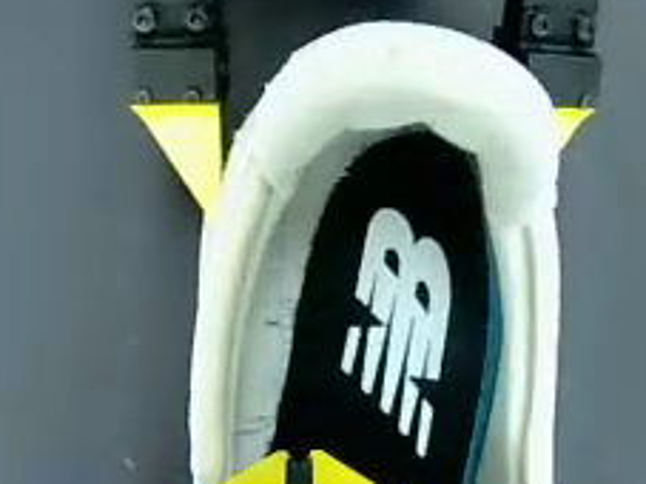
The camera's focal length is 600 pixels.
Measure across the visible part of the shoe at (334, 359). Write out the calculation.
Actual span ~ 7.0 cm
Edge pixels: (195, 357), (556, 364)
Span in the image = sqrt((556 - 195)**2 + (364 - 357)**2) = 361 px
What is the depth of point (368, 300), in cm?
15.3
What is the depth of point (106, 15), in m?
0.195
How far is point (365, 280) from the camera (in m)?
0.153
